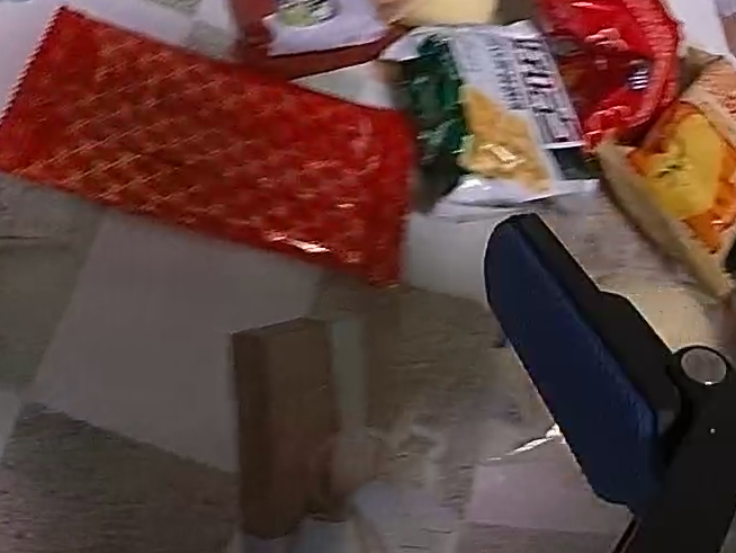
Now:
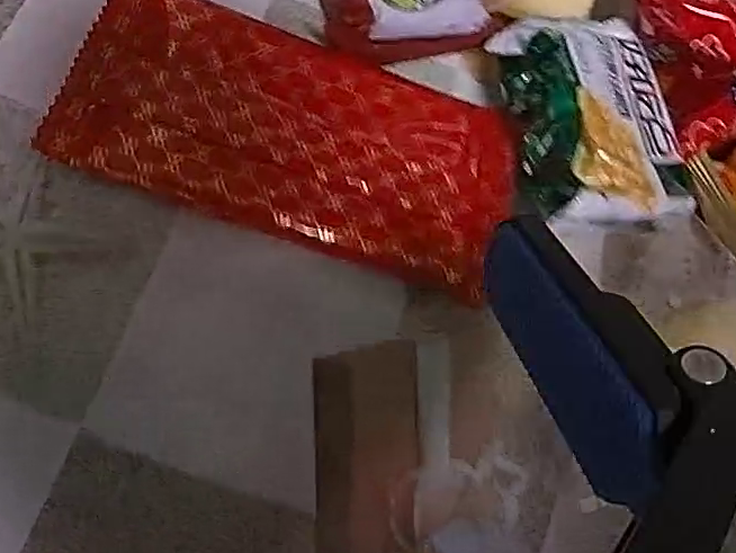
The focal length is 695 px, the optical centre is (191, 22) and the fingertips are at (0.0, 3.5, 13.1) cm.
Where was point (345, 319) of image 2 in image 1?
[260, 301]
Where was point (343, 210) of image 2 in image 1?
[250, 204]
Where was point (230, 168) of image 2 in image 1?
[149, 172]
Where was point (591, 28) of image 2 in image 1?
[488, 31]
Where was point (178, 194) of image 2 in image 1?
[105, 196]
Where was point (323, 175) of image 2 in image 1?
[232, 174]
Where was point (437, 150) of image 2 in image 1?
[338, 148]
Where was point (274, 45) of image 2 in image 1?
[189, 66]
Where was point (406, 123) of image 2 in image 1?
[308, 126]
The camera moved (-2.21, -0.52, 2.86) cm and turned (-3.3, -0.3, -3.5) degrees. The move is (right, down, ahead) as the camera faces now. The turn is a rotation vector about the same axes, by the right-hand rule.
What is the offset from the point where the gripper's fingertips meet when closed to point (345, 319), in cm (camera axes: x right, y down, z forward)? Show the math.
In image 1: (260, 301)
Lens distortion: too large to triangulate
Estimated depth ≈ 15.3 cm
Right of the camera ≈ 3.7 cm
Down from the camera ≈ 7.1 cm
From the fingertips = (right, down, depth) - fingertips = (3.7, 7.1, 15.3) - (0.0, 3.5, 13.1) = (3.7, 3.6, 2.2) cm
Between the fingers? no
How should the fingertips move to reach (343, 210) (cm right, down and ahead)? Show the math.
In image 1: (250, 204)
Lens distortion: small
Corrected for the turn = (250, 204) rotated by (3.3, 0.3, 3.5) degrees = (243, 165)
Disparity in x = 243 - 343 = -100 px
Pixels from centre = 243 - 191 = 52 px
Depth = (focal length × move right - pixels from centre × move ahead) / disparity = (695 × (-2.21) - 52 × 2.86) / (-100) = (-1535.95 - 148.72) / (-100) = -1684.67 / (-100) = 16.8 cm
Right of the camera ≈ 3.9 cm
Down from the camera ≈ 4.8 cm
From the fingertips = (right, down, depth) - fingertips = (3.9, 4.8, 16.8) - (0.0, 3.5, 13.1) = (3.9, 1.3, 3.7) cm
Between the fingers? no
